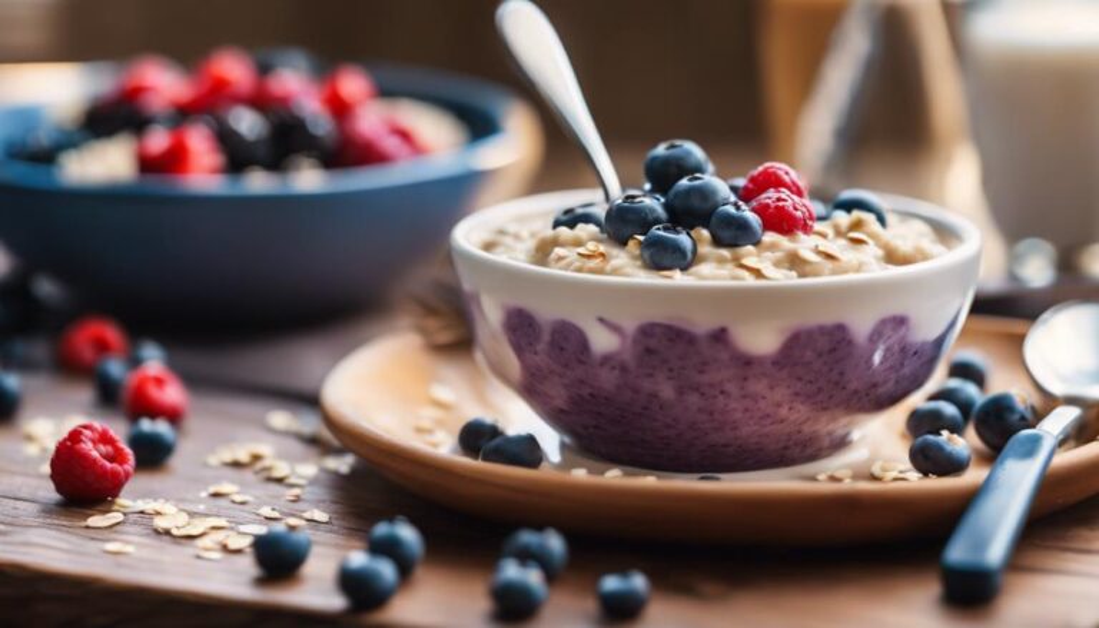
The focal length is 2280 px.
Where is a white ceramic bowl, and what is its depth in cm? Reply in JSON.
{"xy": [713, 345], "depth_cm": 51.4}
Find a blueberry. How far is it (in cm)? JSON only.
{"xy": [674, 163], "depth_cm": 55.5}
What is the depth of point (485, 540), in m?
0.513
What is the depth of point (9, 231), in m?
0.715
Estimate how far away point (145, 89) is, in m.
0.772
